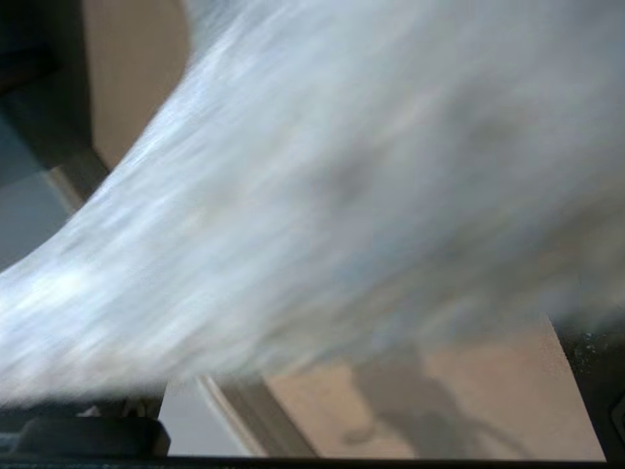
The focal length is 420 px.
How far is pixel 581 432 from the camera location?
0.714 feet

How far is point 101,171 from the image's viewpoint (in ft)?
1.79

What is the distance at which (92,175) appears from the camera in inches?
21.35

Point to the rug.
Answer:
(370, 182)

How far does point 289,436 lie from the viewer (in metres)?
0.57

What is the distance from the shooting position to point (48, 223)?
52.9cm

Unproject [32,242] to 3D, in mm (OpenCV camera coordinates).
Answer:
(-332, 10, 513)

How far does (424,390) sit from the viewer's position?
1.074ft

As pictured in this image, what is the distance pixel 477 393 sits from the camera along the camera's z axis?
0.889ft

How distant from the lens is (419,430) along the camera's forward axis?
37.1 cm

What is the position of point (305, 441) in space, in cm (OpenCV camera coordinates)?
(-0.9, 28.3, 56.9)

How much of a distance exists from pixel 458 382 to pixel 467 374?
0.02 metres
